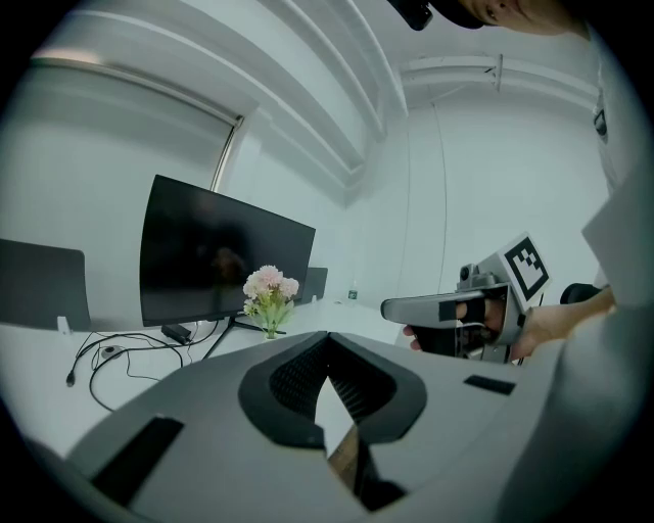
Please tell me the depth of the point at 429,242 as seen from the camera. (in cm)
Approximately 102 centimeters

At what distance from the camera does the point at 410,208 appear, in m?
Approximately 1.11 meters

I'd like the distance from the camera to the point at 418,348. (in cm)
Approximately 16 centimeters

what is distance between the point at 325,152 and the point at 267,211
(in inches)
Approximately 33 inches

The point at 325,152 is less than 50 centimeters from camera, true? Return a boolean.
False

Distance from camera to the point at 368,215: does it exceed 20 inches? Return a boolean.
True

